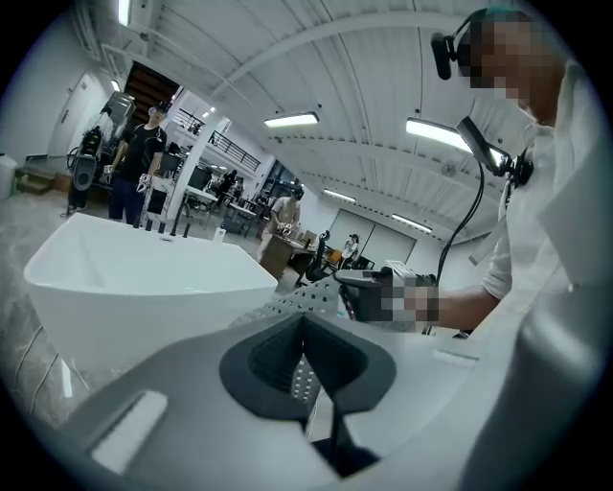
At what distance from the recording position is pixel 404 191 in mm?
2924

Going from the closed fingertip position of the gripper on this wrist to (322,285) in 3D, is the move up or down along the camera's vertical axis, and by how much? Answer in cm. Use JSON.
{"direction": "down", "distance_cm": 3.3}

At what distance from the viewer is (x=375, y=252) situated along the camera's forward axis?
4.890m

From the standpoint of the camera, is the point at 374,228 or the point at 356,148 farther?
the point at 374,228

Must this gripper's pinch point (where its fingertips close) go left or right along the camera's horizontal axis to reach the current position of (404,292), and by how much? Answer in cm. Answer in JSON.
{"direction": "right", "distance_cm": 18.6}

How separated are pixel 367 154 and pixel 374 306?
2753 millimetres

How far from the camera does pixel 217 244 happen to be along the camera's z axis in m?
1.268

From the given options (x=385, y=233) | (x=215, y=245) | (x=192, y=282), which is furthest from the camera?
(x=385, y=233)

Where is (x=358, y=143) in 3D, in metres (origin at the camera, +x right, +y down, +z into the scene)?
(0.989, -1.838, 2.241)

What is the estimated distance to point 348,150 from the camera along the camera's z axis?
2379 mm

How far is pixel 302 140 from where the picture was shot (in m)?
2.891

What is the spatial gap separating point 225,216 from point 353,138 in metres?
3.558

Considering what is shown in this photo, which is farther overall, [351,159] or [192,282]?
[351,159]

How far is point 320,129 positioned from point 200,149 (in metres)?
2.444

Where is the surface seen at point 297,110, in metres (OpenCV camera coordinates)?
(-0.127, -2.366, 2.029)

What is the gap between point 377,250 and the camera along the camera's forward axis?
15.963 feet

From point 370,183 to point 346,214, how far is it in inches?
68.00

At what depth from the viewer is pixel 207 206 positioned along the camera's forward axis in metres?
3.306

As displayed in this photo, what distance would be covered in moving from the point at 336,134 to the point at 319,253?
7.346ft

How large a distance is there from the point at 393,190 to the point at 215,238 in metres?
3.855

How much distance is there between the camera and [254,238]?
4500 mm

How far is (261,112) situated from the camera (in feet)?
7.674

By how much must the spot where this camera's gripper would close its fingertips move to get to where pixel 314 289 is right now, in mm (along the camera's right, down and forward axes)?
(13, 40, 179)

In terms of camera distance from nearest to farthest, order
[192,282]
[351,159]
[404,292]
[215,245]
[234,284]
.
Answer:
[404,292]
[192,282]
[234,284]
[215,245]
[351,159]

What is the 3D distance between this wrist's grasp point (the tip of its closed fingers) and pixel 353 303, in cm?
21.3

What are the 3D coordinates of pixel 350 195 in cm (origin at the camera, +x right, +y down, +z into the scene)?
(145.2, -155.6, 437.2)
